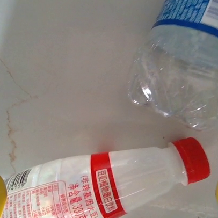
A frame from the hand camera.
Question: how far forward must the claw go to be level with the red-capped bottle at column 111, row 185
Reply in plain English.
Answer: Roughly 1.0 inches ahead of the tips.

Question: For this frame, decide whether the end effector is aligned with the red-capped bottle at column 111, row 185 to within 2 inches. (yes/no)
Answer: Yes

